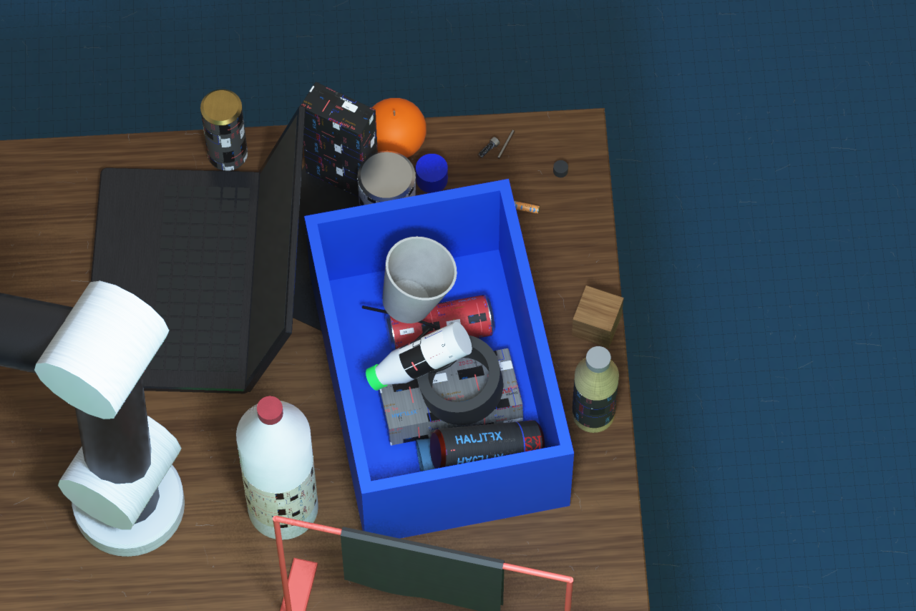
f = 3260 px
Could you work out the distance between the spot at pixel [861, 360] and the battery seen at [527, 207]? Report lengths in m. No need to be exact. approx. 1.0 m
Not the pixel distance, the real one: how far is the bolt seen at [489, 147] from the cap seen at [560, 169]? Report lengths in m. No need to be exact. approx. 0.1 m
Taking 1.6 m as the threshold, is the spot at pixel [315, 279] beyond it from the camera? yes
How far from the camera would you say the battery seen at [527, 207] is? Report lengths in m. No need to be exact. approx. 4.2 m
